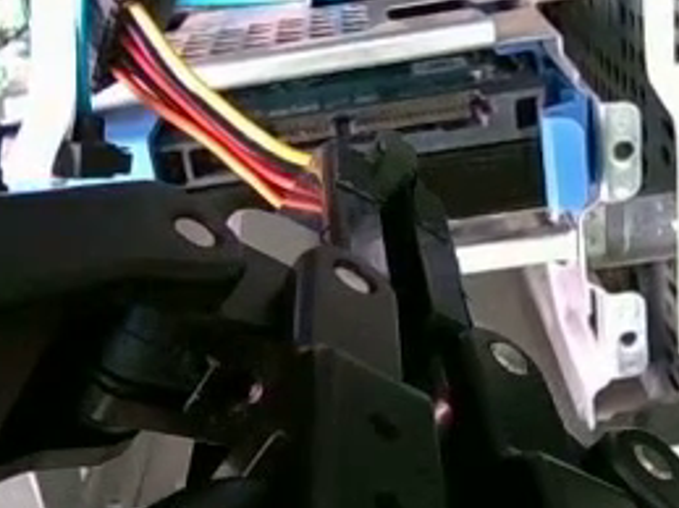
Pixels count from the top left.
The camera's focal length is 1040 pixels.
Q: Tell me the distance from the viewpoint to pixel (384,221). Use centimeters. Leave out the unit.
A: 15.1
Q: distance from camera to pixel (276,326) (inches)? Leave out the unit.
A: 4.6
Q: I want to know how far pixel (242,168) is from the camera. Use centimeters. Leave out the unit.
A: 16.8
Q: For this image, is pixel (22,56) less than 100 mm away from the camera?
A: no
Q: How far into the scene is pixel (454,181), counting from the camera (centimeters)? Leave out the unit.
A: 18.3
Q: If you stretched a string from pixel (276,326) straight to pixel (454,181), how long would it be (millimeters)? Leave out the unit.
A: 74
